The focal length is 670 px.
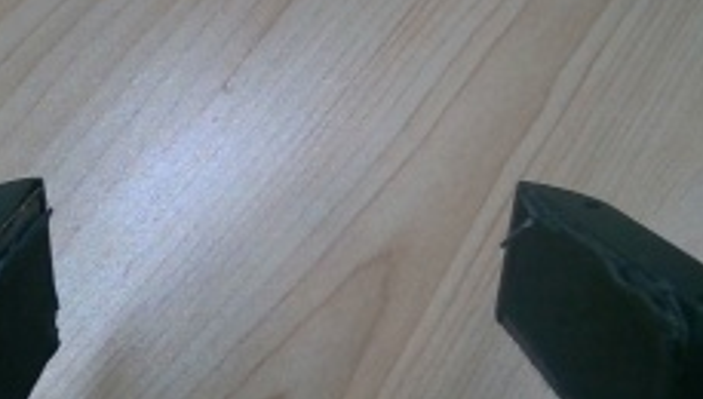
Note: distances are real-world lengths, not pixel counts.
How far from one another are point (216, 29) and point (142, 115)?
0.098 feet

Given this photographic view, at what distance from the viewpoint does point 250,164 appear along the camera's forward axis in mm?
153

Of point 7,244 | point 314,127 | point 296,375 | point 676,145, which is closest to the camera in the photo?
point 7,244

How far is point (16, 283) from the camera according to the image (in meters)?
0.083

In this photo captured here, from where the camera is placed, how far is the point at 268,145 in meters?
0.156

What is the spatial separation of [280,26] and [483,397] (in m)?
0.099

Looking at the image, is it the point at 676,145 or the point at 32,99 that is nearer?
the point at 32,99

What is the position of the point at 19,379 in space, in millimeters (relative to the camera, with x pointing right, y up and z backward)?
(-46, -25, -85)

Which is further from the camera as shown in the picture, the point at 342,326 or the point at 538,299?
the point at 342,326

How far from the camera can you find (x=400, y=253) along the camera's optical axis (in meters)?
0.153

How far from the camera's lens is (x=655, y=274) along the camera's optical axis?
81 mm

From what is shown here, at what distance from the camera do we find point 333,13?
0.568ft

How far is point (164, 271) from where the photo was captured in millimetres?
139

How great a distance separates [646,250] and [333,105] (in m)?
0.091

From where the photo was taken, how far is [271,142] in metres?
0.156

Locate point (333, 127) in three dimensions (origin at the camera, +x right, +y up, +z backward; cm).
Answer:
(-0.5, 1.7, -16.1)

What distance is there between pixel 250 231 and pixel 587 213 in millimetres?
74

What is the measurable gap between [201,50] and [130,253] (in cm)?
5.4

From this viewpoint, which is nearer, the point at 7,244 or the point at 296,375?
the point at 7,244

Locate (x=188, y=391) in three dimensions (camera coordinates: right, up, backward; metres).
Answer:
(-0.033, -0.039, -0.131)

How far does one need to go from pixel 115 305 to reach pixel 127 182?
28mm

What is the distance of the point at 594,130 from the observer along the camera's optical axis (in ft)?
0.582

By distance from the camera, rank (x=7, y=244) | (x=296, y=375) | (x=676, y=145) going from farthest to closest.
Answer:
(x=676, y=145), (x=296, y=375), (x=7, y=244)
